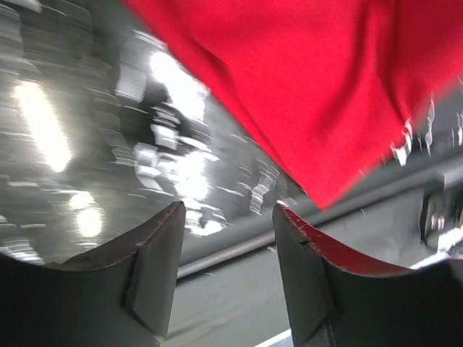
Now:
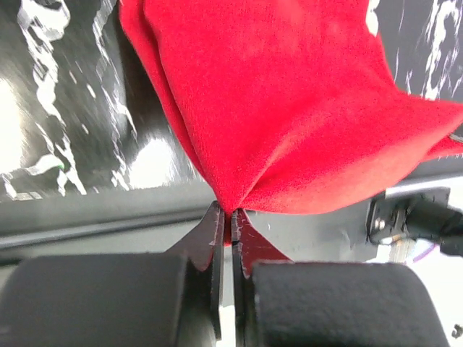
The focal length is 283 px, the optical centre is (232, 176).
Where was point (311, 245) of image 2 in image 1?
hidden
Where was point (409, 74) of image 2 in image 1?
out of view
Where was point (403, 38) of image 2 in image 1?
out of view
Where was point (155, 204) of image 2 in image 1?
hidden
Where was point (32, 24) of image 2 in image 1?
out of view
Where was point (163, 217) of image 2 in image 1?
hidden
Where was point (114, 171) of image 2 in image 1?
hidden
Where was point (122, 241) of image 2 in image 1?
hidden
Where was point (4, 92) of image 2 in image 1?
out of view
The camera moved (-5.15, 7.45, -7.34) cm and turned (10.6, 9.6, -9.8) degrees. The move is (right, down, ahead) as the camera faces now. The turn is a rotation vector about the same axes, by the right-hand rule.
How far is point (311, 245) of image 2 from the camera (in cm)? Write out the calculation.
Same point in image 1: hidden, so can't triangulate
Depth: about 37.3 cm
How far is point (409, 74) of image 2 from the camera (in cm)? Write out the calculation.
Same point in image 1: out of view, so can't triangulate
Depth: about 38.0 cm
